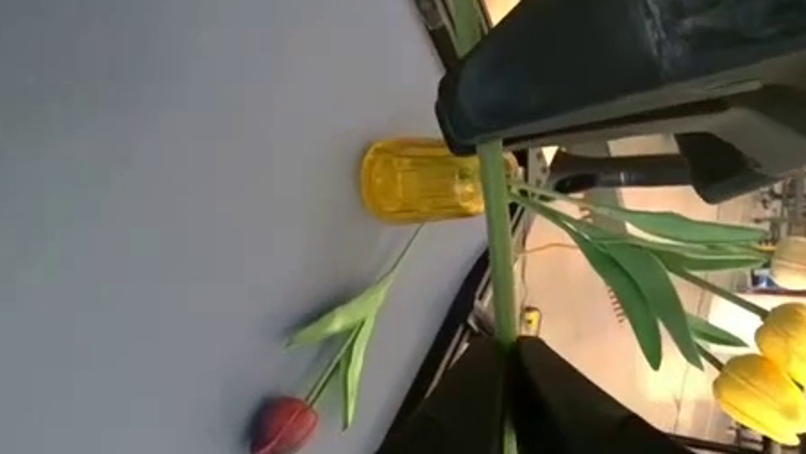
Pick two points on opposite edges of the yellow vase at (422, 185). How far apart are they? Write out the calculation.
Actual size ≈ 5.8 cm
Opposite edges: (422, 140), (422, 220)
Size in the image = 220 - 140 = 80 px
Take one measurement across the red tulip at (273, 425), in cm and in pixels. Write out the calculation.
Actual size ≈ 3.6 cm
Opposite edges: (259, 411), (298, 450)
Size in the image = √((298 - 259)² + (450 - 411)²) = 55 px
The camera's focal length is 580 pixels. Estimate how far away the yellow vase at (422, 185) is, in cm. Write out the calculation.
Distance = focal length · actual size / size in the image = 580 · 5.8 / 80 = 42.0 cm
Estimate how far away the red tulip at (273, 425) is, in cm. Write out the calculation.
Distance = focal length · actual size / size in the image = 580 · 3.6 / 55 = 38.0 cm
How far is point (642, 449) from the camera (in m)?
0.065
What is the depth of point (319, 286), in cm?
40.0
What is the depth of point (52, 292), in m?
0.261
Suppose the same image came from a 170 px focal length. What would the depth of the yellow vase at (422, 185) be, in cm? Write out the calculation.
Distance = focal length · actual size / size in the image = 170 · 5.8 / 80 = 12.3 cm
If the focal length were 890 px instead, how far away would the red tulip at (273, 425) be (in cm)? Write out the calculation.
Distance = focal length · actual size / size in the image = 890 · 3.6 / 55 = 58.3 cm
